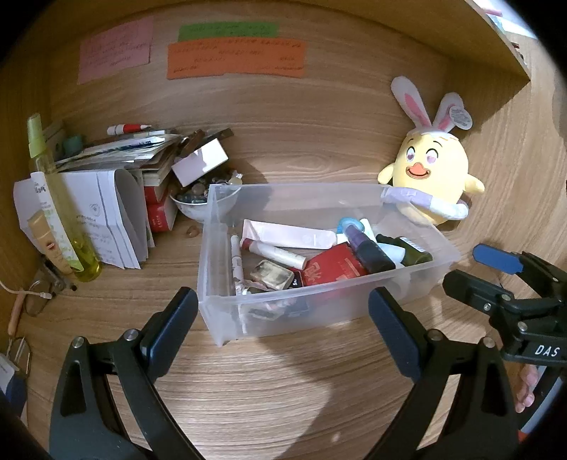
further back: the spot at pixel column 211, row 282 or the spot at pixel column 428, row 336: spot at pixel column 211, row 282
the desk at column 283, row 389 z-depth (cm): 14.3
distance the desk at column 283, row 389 to the spot at pixel column 409, row 280 (cm): 14.9
